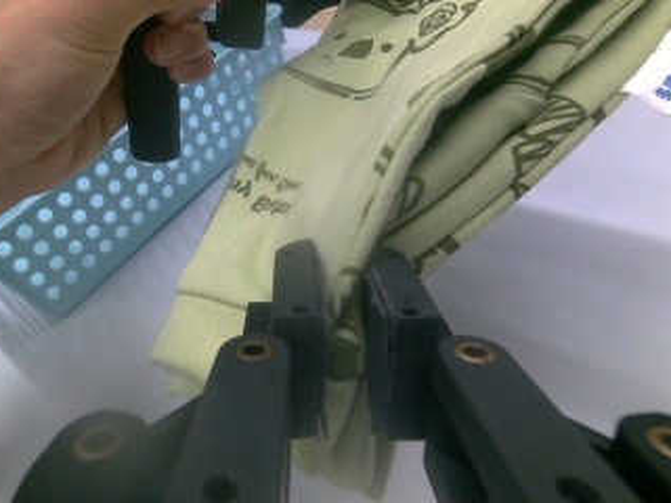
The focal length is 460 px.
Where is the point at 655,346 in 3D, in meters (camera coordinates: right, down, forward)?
(0.140, 0.042, 0.212)

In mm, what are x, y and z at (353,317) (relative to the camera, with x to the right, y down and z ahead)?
(4, 14, 97)

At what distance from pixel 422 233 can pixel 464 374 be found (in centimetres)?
5.2

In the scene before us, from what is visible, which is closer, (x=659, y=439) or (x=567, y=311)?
(x=659, y=439)

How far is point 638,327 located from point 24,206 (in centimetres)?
32.6

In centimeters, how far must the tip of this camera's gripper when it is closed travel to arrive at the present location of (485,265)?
16.7

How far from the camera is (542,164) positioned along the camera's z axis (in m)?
0.105

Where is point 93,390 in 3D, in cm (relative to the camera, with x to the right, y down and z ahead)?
(-14.4, 8.3, 25.8)

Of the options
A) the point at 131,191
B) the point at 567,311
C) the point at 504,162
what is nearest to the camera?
the point at 504,162

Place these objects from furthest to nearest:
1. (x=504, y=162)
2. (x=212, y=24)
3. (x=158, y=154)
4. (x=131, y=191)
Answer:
(x=131, y=191), (x=158, y=154), (x=212, y=24), (x=504, y=162)

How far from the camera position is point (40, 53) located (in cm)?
13.5

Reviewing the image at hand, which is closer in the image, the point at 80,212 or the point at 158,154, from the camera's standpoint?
the point at 158,154

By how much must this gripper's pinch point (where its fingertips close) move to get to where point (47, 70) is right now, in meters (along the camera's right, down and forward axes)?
(-0.091, -0.067, 0.025)

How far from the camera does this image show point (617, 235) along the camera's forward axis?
0.252 metres

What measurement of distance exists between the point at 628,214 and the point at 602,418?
0.117 meters

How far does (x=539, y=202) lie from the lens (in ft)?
0.910

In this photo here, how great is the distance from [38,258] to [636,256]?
0.336 metres

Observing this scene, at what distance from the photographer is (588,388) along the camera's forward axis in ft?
0.677

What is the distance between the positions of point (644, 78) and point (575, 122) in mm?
286

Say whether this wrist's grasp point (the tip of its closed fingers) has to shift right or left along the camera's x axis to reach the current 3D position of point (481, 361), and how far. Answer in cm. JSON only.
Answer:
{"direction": "right", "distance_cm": 2.3}

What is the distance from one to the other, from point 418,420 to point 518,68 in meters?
0.077

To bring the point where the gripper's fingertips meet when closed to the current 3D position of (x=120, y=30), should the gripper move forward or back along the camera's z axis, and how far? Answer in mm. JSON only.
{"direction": "forward", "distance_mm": 28}

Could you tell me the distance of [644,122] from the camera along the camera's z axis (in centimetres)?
29.9

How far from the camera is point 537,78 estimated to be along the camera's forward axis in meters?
0.101

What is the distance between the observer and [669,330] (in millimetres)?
216

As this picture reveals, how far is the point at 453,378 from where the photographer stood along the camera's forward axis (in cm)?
6.7

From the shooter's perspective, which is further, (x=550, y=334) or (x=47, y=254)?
(x=47, y=254)
